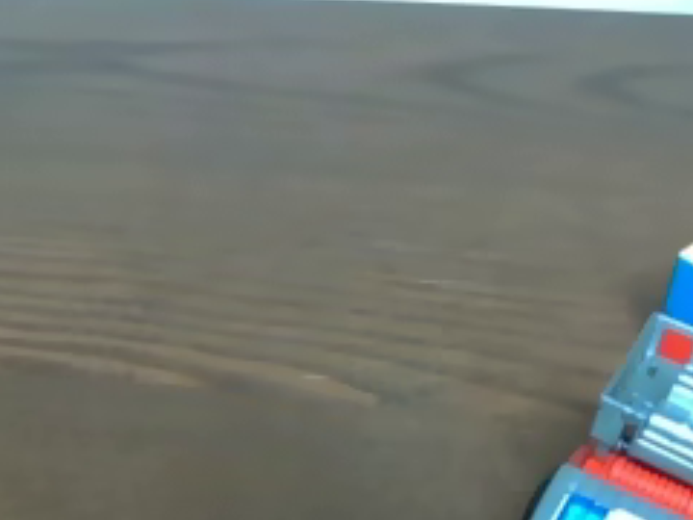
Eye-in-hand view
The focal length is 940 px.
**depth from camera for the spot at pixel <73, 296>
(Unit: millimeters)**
About 376 mm.

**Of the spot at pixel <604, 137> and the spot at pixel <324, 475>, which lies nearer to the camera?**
The spot at pixel <324, 475>.

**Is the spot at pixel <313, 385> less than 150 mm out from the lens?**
No.

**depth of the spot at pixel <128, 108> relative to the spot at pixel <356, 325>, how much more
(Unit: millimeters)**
About 143 mm.

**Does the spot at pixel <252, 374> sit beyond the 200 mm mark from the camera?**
Yes.

